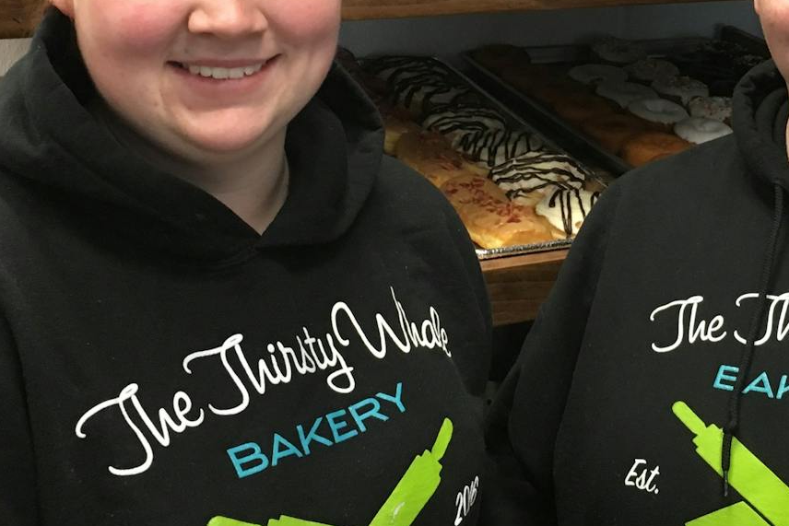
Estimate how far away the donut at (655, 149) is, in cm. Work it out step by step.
Opposite edges: (623, 161), (683, 139)
Physical size ≈ 12.6 cm
Size in the image = sqrt((683 - 623)^2 + (161 - 139)^2) = 64 px
Focal length ≈ 1350 px
Depth = focal length * physical size / size in the image = 1350 * 12.6 / 64 = 265.8 cm
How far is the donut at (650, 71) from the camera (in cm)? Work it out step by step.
Opposite edges: (632, 77), (673, 64)
Physical size ≈ 9.6 cm
Size in the image = sqrt((673 - 632)^2 + (77 - 64)^2) = 43 px
Depth = focal length * physical size / size in the image = 1350 * 9.6 / 43 = 301.4 cm
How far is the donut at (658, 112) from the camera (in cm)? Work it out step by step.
Opposite edges: (631, 100), (686, 119)
Physical size ≈ 12.1 cm
Size in the image = sqrt((686 - 631)^2 + (119 - 100)^2) = 58 px
Depth = focal length * physical size / size in the image = 1350 * 12.1 / 58 = 281.6 cm
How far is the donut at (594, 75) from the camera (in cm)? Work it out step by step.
Opposite edges: (568, 75), (628, 75)
Physical size ≈ 13.3 cm
Size in the image = 628 - 568 = 60 px
Depth = focal length * physical size / size in the image = 1350 * 13.3 / 60 = 299.2 cm
